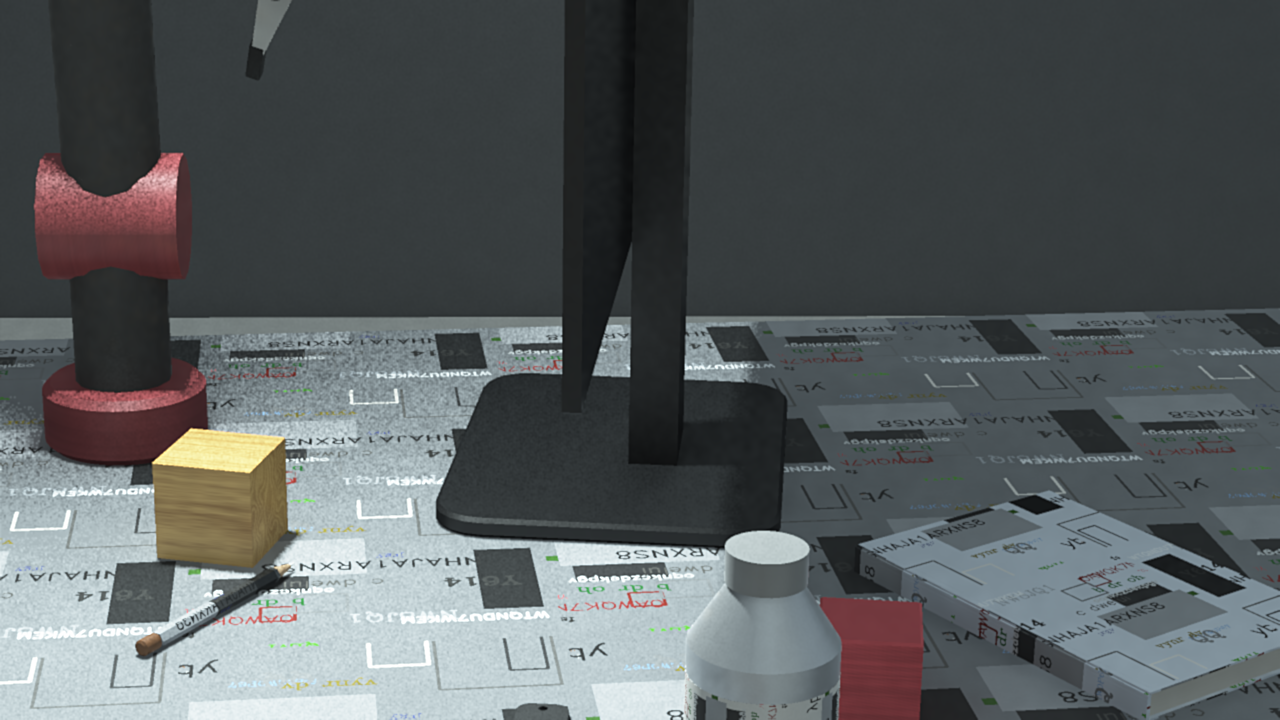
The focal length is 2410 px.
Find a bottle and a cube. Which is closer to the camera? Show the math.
Bottle: pixel (763, 639), depth ≈ 84.3 cm
Cube: pixel (220, 497), depth ≈ 111.4 cm
Depths: 84.3 < 111.4
Closer: bottle
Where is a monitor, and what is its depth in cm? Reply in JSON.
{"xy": [669, 442], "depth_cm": 122.5}
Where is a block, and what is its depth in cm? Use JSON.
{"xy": [878, 657], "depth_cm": 96.1}
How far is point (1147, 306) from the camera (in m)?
3.861
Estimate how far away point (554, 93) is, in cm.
368.8
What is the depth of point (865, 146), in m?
3.746
